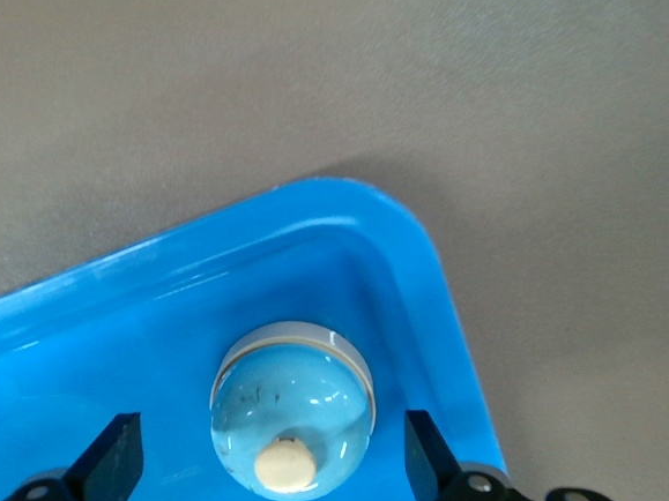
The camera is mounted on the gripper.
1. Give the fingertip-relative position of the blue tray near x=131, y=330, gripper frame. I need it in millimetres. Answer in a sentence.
Relative to the gripper's fingertips, the blue tray is positioned 58 millimeters left, 28 millimeters up and 20 millimeters forward.
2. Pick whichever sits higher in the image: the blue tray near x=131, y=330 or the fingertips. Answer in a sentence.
The blue tray near x=131, y=330 is higher in the image.
